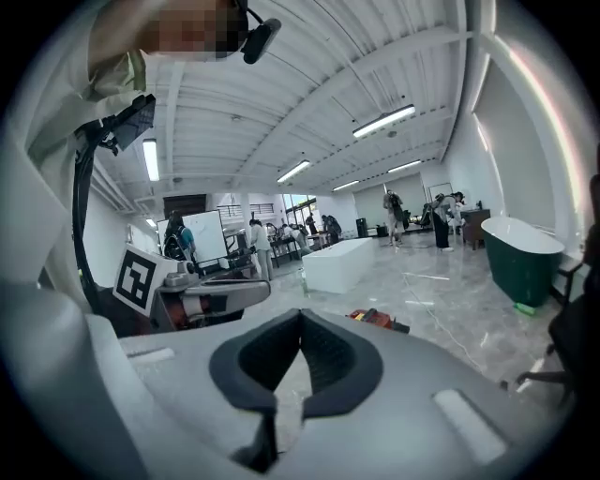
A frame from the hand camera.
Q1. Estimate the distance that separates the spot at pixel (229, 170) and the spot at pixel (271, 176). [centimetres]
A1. 137.3 cm

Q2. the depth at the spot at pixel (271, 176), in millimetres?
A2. 4154 mm

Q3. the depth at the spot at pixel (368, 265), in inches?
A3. 99.2 in

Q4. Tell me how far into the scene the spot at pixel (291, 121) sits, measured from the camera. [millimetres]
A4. 1878 mm

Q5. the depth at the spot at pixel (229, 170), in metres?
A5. 3.118 m

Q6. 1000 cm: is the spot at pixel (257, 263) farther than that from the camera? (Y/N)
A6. N

